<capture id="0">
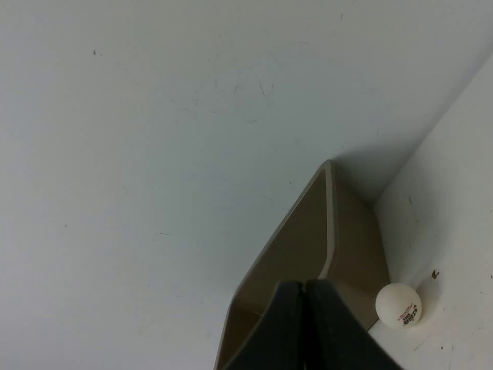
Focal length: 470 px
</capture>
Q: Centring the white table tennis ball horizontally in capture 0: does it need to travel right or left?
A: left
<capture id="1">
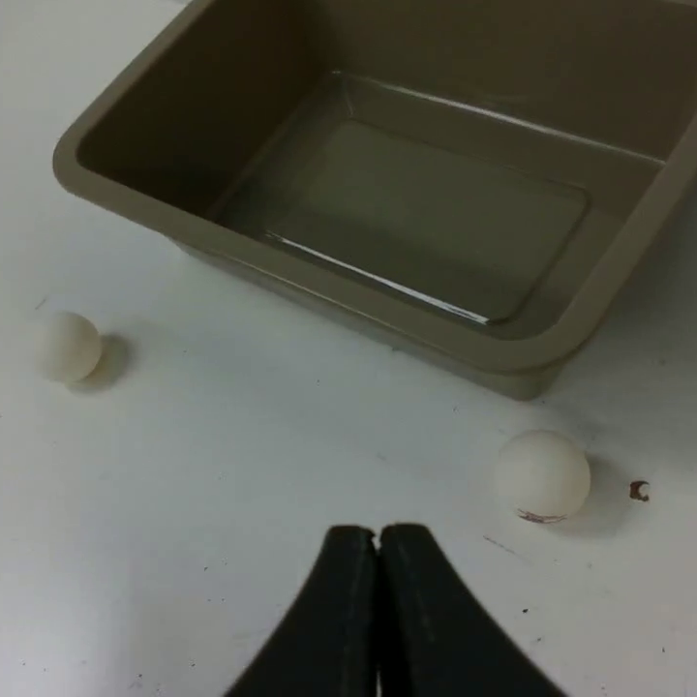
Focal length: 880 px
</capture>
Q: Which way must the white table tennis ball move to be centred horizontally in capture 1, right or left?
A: left
